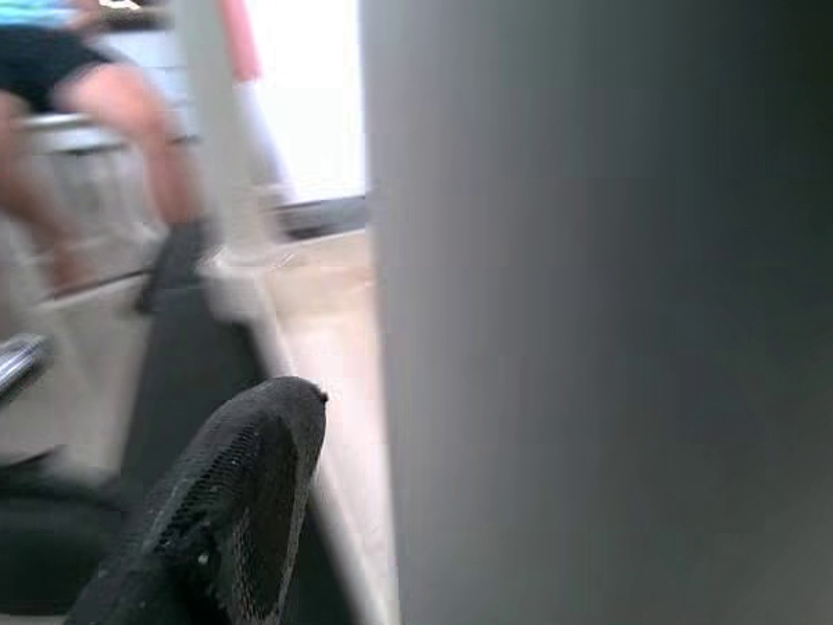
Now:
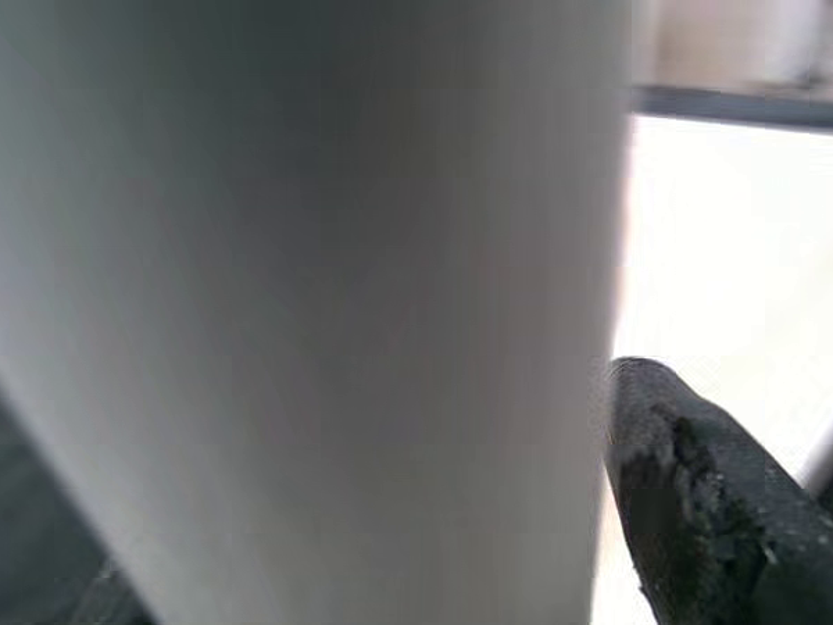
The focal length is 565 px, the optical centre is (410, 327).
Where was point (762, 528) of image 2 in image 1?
out of view
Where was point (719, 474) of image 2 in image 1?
out of view
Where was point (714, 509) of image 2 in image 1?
out of view
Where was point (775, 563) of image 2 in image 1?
out of view
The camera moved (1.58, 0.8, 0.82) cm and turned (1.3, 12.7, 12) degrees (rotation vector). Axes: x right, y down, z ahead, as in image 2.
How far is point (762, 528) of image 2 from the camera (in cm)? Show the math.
In image 1: out of view, so can't triangulate
Depth ≈ 5.5 cm
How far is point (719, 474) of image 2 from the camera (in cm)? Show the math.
In image 1: out of view, so can't triangulate
Depth ≈ 5.9 cm
